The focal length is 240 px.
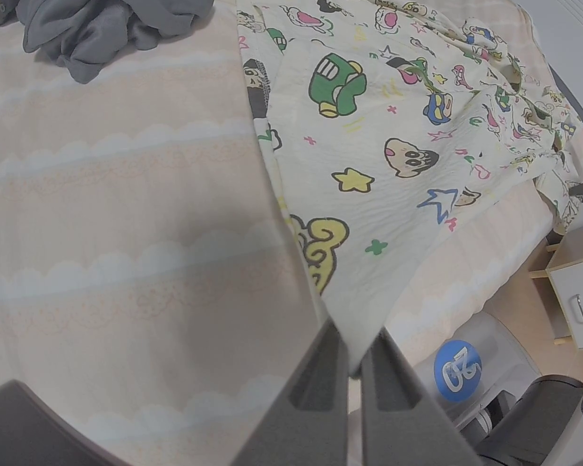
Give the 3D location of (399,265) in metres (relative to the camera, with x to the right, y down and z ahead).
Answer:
(0.038, 0.013, 0.083)

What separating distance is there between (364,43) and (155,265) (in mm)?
264

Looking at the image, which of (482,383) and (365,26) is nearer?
(365,26)

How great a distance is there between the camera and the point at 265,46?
6.61 inches

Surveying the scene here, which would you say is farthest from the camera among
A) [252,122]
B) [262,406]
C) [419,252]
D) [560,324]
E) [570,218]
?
[560,324]

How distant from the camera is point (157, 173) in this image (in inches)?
5.46

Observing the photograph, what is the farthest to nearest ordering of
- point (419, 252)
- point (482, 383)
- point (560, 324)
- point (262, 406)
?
1. point (560, 324)
2. point (482, 383)
3. point (262, 406)
4. point (419, 252)

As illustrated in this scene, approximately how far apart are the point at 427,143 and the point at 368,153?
50mm

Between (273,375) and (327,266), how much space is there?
7.2 cm

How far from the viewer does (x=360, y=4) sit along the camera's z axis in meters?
0.218

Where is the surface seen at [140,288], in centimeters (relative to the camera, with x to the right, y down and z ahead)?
(-7.7, 3.0, 12.1)

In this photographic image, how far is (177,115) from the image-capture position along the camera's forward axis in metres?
0.151

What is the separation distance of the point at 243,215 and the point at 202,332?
6.5 cm

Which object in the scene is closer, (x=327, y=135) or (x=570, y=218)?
(x=327, y=135)

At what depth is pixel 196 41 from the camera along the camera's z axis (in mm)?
174

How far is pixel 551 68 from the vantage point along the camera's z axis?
434mm

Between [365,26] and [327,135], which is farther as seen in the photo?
[365,26]

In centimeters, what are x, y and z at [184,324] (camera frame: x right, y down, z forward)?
(-5.4, 4.6, 12.1)

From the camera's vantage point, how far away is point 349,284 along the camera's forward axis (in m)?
0.085

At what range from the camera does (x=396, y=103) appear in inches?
6.01

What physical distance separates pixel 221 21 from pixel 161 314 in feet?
0.810

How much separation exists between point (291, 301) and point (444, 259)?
109 mm

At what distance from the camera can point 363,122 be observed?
0.469ft
